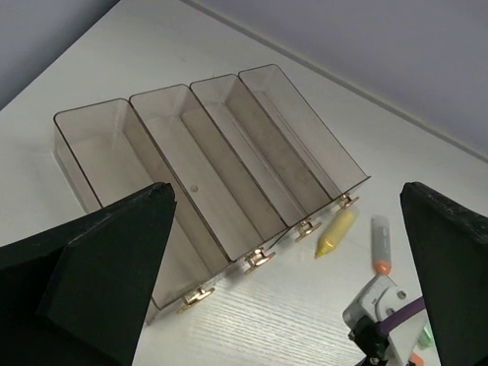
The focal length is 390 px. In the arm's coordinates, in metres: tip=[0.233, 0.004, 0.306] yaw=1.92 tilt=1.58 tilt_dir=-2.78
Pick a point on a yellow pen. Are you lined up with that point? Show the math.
Yellow pen: pixel (341, 222)
Going straight down, the gripper lands at: (159, 351)
Error right in the image ≈ 0.203 m
Error up in the image ≈ 0.177 m
Image right, in the arm's axes = (cos(yaw), sin(yaw)) = (cos(1.92), sin(1.92)) = (-0.342, 0.940)
Image up, in the arm's axes = (-sin(yaw), cos(yaw)) = (-0.940, -0.342)
Move = error right × image right + error up × image up = 0.203 × (-0.342, 0.940) + 0.177 × (-0.940, -0.342) = (-0.236, 0.130) m
Goal = tip + move = (0.233, 0.004) + (-0.236, 0.130) = (-0.003, 0.134) m
Length of the move = √((-0.236)² + 0.130²) = 0.269 m
Lined up (within 0.02 m)? 0.269 ≥ 0.02, so no
